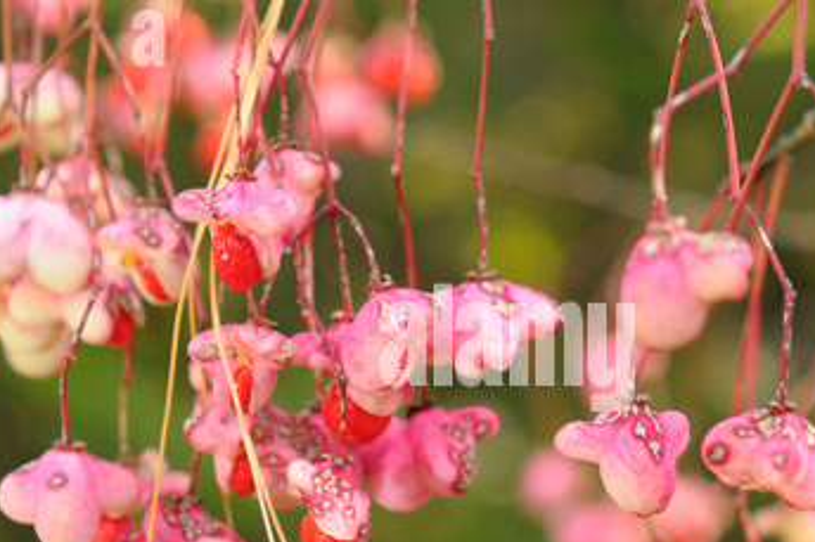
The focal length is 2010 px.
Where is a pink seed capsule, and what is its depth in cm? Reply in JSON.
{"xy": [69, 498], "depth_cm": 17.8}
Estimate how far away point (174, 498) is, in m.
0.19
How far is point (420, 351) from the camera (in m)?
0.17
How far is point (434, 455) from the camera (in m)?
0.18
